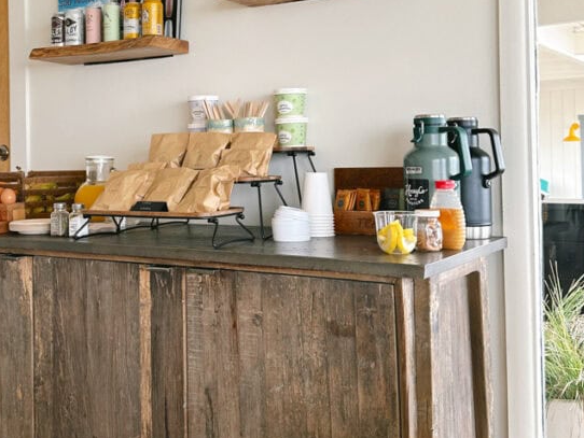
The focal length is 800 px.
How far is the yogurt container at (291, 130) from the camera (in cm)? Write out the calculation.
Edge pixels: (275, 131), (307, 131)
Real span ≈ 9.4 cm
Apparent span = 307 − 275 = 32 px
Depth = focal length × real span / apparent span = 800 × 9.4 / 32 = 235.0 cm
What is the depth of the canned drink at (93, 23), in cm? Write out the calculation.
Edge pixels: (93, 6), (93, 44)
Real span ≈ 13.4 cm
Apparent span = 44 − 6 = 38 px
Depth = focal length × real span / apparent span = 800 × 13.4 / 38 = 282.1 cm
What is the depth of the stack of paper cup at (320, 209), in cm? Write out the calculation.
Edge pixels: (313, 171), (320, 238)
Real span ≈ 18.2 cm
Apparent span = √((320 − 313)² + (238 − 171)²) = 67 px
Depth = focal length × real span / apparent span = 800 × 18.2 / 67 = 217.3 cm
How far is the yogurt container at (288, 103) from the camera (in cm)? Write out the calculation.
Edge pixels: (273, 103), (307, 103)
Real span ≈ 9.8 cm
Apparent span = 307 − 273 = 34 px
Depth = focal length × real span / apparent span = 800 × 9.8 / 34 = 230.6 cm
